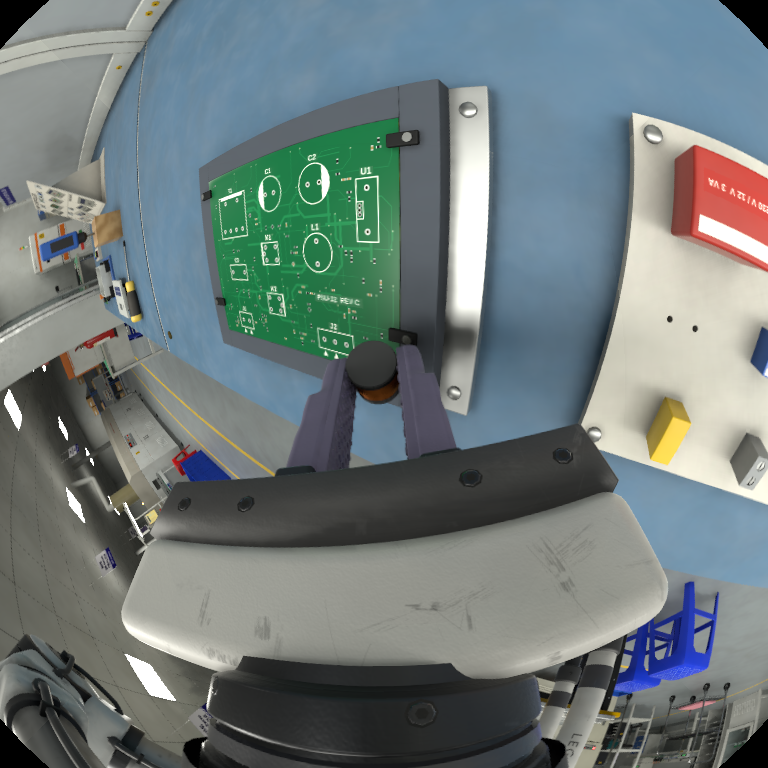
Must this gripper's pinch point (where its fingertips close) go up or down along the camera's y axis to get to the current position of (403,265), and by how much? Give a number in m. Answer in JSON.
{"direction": "up", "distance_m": 0.054}

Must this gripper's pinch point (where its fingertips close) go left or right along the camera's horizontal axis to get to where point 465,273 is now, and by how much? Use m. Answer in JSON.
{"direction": "right", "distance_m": 0.046}

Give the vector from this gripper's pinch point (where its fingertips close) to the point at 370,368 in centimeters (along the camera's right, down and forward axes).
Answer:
(-0.2, 0.0, -1.6)

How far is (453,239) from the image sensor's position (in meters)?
0.14

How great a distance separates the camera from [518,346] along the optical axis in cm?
15.7

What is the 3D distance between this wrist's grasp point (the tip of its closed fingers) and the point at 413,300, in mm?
42

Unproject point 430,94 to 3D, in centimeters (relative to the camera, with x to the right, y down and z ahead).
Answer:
(2.2, -13.5, 9.7)

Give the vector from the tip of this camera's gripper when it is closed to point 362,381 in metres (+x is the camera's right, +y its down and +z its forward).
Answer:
(-0.005, 0.006, -0.018)

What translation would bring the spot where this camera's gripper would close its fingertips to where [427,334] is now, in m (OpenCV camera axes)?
(0.027, -0.019, 0.010)

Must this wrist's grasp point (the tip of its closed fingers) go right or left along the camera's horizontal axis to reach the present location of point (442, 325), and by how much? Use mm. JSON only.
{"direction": "right", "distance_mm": 36}

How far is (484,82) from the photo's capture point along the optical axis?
0.10 metres

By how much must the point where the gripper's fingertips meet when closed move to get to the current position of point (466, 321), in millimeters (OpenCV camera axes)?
(49, -27, 8)

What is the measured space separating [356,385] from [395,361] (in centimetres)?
2.0

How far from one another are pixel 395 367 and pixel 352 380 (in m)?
0.02

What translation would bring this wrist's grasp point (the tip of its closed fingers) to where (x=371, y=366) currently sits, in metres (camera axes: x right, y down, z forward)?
(-0.001, 0.000, -0.016)

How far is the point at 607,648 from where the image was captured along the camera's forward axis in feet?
0.82

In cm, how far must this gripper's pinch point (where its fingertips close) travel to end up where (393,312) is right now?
3.7

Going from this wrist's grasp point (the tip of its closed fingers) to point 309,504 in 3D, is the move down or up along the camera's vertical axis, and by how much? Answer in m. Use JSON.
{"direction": "down", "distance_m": 0.033}

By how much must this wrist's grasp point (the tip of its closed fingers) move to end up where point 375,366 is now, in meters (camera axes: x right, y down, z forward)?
(0.000, 0.000, -0.016)

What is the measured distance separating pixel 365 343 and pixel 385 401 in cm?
3.1
